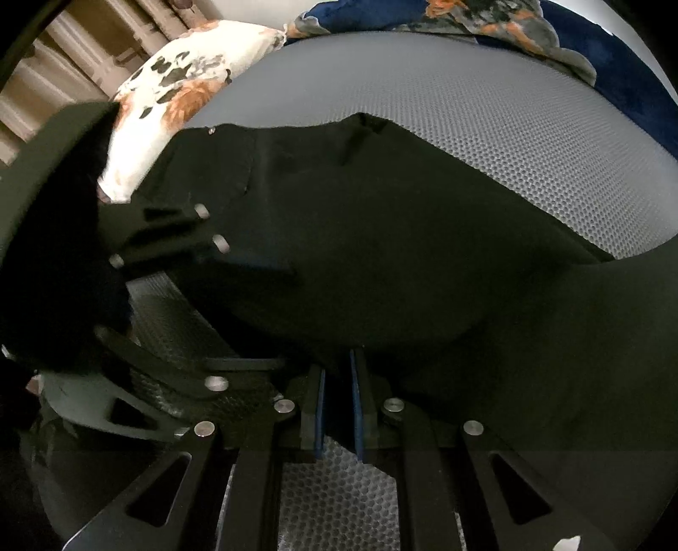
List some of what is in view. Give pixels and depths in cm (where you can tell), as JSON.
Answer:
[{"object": "black pants", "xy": [382, 237], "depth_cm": 15.8}, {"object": "grey mesh bed", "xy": [487, 127]}]

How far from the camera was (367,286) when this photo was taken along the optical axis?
0.497 ft

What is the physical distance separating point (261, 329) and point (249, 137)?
0.223 metres

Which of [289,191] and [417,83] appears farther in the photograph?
[417,83]

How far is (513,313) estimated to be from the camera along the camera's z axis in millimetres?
124

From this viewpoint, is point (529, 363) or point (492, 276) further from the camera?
point (492, 276)

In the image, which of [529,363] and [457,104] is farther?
[457,104]

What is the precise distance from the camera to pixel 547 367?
0.105m

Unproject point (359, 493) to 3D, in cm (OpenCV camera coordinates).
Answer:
(1.3, 12.6, 12.5)

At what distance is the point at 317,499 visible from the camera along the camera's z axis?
0.129m

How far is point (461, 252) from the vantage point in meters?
0.140

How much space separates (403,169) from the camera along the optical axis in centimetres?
17.7

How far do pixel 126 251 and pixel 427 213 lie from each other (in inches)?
6.89

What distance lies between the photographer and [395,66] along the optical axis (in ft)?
0.828

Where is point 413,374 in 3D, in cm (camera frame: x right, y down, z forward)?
(4.1, 4.6, 13.3)

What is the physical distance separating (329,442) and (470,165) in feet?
0.741

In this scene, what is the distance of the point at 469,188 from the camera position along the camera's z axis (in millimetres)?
154

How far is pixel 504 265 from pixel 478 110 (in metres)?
0.181
